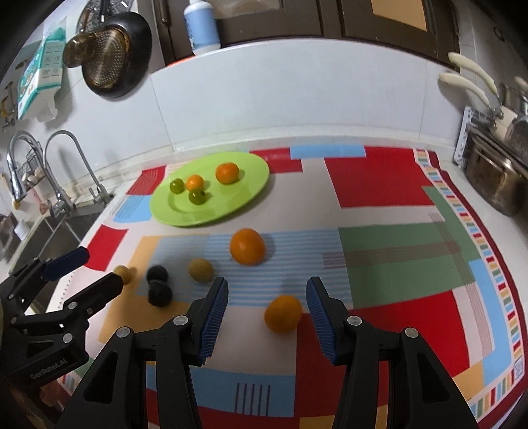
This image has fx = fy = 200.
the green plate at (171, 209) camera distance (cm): 31.0
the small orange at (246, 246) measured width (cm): 3.9
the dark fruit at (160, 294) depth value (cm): 18.6
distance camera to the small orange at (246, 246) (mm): 206
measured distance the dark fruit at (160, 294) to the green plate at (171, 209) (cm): 16.6
